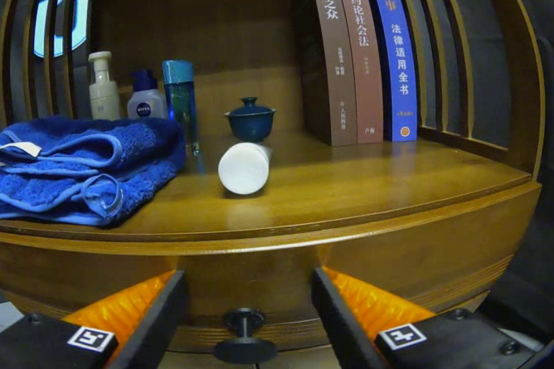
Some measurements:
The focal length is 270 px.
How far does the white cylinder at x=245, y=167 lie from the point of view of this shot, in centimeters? 18.4 centimeters
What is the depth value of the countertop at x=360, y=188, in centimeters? 18.6 centimeters
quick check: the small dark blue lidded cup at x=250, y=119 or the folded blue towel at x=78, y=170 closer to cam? the folded blue towel
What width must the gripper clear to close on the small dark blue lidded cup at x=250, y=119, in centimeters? 6.1 centimeters
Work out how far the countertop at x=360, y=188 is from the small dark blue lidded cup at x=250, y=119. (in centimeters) 20.6 centimeters
